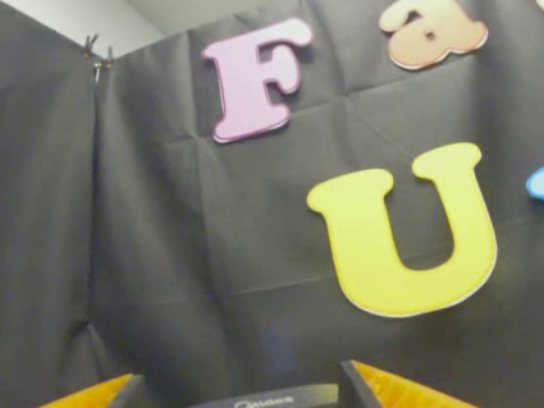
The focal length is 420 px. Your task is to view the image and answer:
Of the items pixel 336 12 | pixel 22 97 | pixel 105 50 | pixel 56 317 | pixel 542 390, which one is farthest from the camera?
pixel 105 50

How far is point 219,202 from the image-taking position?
89.2 cm

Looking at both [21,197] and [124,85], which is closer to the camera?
[21,197]

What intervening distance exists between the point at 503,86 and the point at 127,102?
99.4 cm

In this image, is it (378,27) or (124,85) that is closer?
(378,27)

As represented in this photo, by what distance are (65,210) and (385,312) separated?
0.739 metres

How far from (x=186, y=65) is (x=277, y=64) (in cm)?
28.0

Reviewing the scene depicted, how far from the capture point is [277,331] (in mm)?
756

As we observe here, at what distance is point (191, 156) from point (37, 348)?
605mm

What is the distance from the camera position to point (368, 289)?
0.736 meters

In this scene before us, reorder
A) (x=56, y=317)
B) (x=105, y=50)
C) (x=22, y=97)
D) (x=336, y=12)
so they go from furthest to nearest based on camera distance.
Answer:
(x=105, y=50) > (x=336, y=12) > (x=22, y=97) > (x=56, y=317)

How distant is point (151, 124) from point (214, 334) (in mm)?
631

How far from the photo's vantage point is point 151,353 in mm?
762

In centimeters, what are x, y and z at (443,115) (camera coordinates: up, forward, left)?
(20.9, 81.2, -37.5)

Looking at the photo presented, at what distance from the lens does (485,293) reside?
2.215ft

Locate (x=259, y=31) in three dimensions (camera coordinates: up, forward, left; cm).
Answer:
(54.5, 104.5, 2.9)

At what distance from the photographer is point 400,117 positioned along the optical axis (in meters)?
0.846

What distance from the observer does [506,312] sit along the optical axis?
0.651 meters

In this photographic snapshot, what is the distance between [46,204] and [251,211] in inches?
18.49

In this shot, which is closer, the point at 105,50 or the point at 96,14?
the point at 105,50

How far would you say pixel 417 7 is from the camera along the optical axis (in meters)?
0.899

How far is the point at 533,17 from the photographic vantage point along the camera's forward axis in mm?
774

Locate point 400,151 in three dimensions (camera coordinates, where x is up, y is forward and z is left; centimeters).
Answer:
(12.0, 81.8, -26.9)
